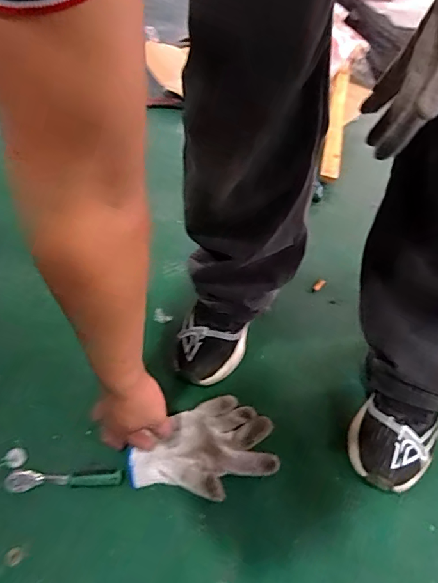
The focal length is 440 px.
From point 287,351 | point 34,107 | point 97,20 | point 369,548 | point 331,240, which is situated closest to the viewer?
point 97,20

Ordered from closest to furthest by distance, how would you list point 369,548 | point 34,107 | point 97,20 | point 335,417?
point 97,20
point 34,107
point 369,548
point 335,417

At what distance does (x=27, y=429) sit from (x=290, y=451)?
38.1 cm

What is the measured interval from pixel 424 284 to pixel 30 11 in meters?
0.529

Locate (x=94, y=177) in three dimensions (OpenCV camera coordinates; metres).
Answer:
(-0.080, -0.073, 0.285)

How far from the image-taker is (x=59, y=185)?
27.6 centimetres

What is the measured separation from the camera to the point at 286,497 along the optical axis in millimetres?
586

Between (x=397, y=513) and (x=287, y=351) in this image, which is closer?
(x=397, y=513)

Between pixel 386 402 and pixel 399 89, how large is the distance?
0.399m

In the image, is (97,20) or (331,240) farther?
(331,240)

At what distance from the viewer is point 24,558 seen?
21.04 inches

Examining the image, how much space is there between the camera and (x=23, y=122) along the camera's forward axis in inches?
9.86

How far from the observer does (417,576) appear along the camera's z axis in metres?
0.530

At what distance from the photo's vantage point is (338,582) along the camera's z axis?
52.4cm

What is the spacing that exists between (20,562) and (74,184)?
1.596 ft

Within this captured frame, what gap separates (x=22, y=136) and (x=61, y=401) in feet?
1.677

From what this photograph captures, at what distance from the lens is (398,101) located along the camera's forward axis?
0.430m

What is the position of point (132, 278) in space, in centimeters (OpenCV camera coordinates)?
(-7.2, -1.1, 37.2)

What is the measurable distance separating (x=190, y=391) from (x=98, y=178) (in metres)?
0.462

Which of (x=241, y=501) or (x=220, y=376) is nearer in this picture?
(x=241, y=501)

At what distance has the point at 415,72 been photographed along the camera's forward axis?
41.2cm

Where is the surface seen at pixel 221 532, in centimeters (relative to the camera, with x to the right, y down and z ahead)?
(0.4, 30.1, 55.4)

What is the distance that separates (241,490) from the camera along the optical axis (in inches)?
23.11
